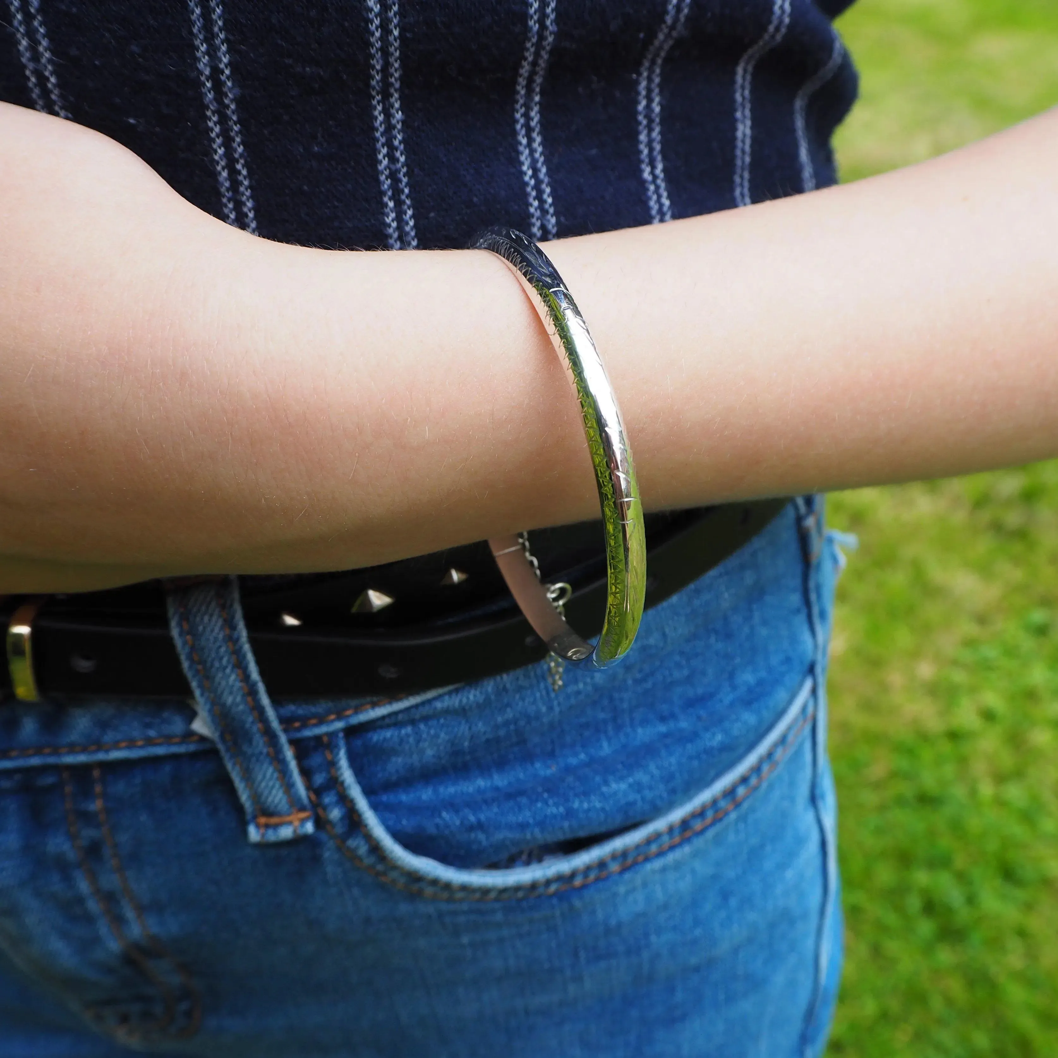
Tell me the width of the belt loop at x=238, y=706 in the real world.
Roughly 1.2 cm.
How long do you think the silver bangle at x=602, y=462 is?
Roughly 6.5 cm.
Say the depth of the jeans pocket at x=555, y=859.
Roughly 28.8 cm.
